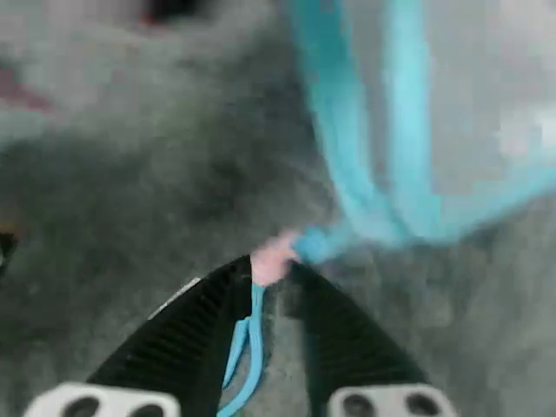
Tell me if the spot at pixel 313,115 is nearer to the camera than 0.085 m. nope
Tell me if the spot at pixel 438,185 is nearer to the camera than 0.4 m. yep
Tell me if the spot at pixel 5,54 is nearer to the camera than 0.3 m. yep
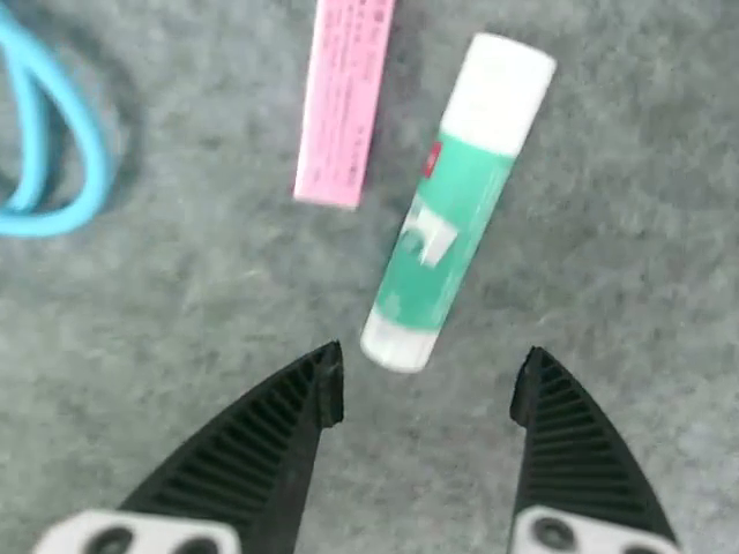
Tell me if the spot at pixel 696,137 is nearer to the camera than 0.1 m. nope
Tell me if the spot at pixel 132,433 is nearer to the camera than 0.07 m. nope
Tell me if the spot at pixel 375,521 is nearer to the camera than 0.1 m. nope
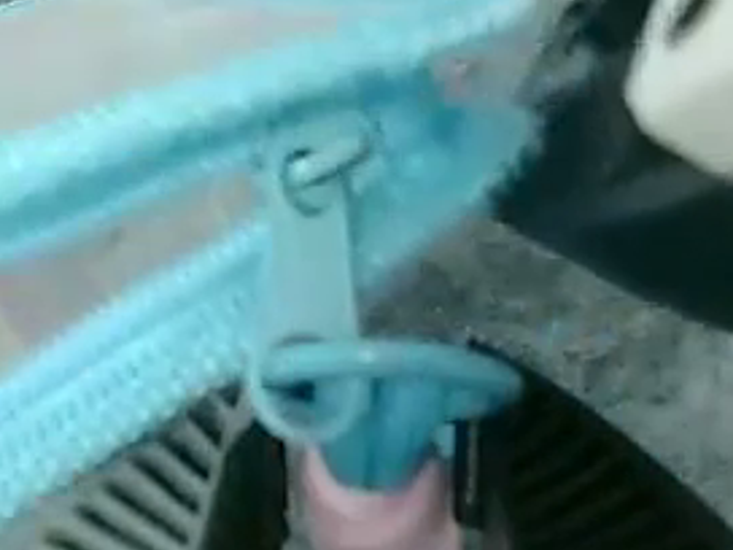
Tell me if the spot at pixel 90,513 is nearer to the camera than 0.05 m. nope
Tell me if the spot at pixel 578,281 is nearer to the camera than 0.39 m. yep
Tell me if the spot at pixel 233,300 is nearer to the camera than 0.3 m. yep
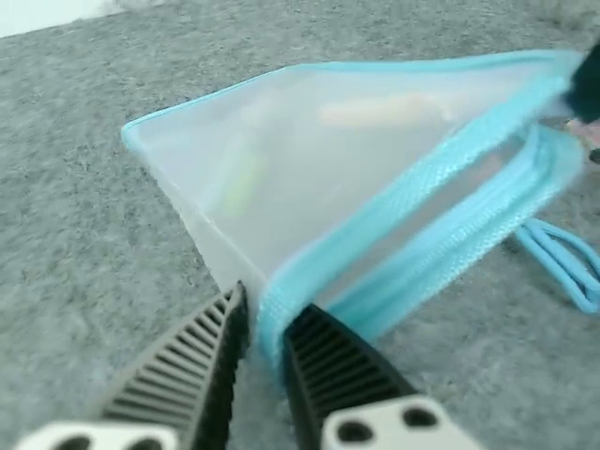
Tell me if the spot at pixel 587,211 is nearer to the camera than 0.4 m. yep
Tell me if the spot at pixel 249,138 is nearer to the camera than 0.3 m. yep
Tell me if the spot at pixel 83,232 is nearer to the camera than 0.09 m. nope
